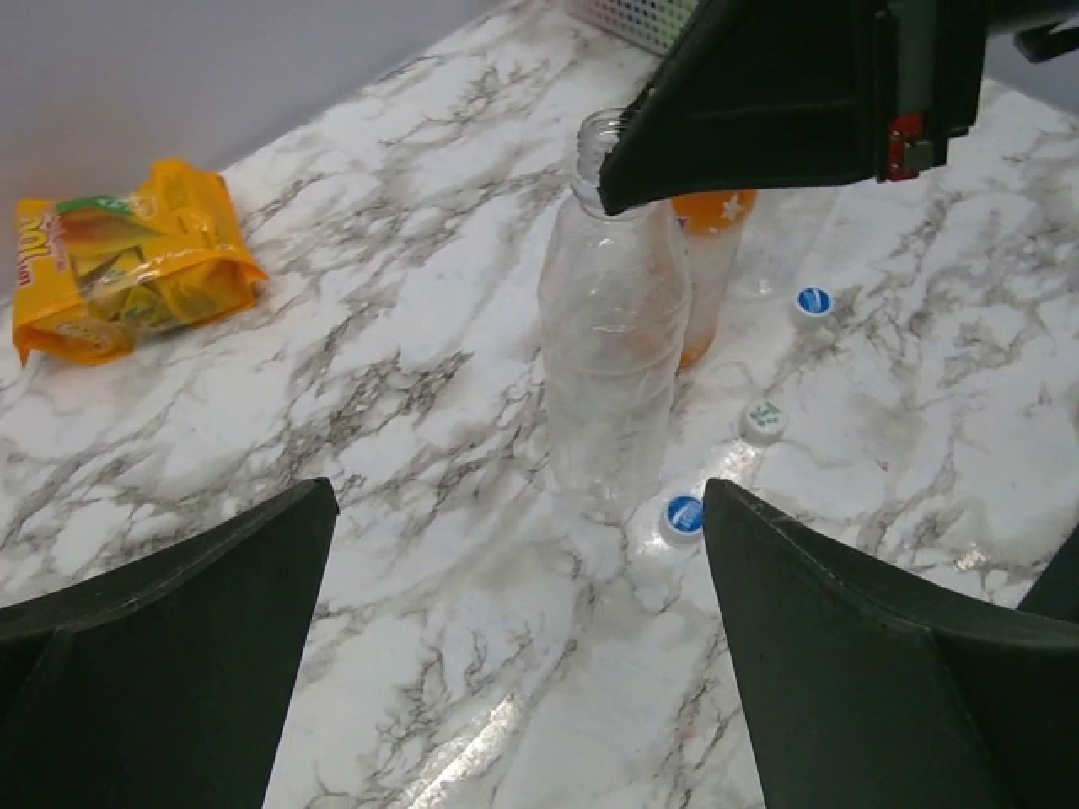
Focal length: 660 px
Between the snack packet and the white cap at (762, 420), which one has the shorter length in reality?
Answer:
white cap
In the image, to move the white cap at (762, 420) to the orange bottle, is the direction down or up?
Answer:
up
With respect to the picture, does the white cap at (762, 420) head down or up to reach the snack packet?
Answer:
up
